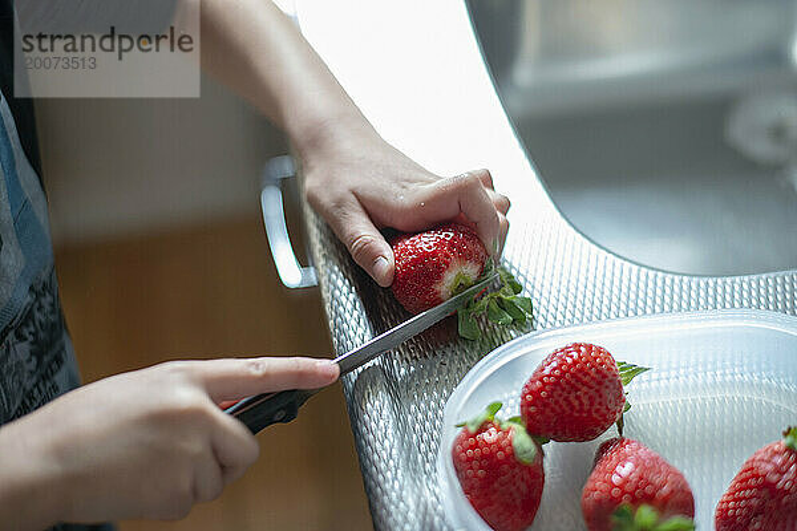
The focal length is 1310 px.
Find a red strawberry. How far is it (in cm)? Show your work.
Location: (575, 393)
Opposite edges: (524, 420), (642, 367)
Size in pixels = sqrt((642 - 524)**2 + (420 - 367)**2) = 129 px
Physical size ~ 5.7 cm
Distance = focal length * physical size / size in pixels = 1310 * 5.7 / 129 = 57.9 cm
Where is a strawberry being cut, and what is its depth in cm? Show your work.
Location: (453, 275)
Opposite edges: (391, 244), (530, 317)
Size in pixels = sqrt((530 - 391)**2 + (317 - 244)**2) = 157 px
Physical size ~ 7.7 cm
Distance = focal length * physical size / size in pixels = 1310 * 7.7 / 157 = 64.2 cm
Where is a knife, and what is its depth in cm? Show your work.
Location: (347, 363)
Opposite edges: (241, 421), (496, 278)
Size in pixels = sqrt((496 - 241)**2 + (421 - 278)**2) = 292 px
Physical size ~ 13.1 cm
Distance = focal length * physical size / size in pixels = 1310 * 13.1 / 292 = 58.8 cm
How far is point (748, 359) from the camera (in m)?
0.62
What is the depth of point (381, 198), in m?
0.67
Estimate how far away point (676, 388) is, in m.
0.61
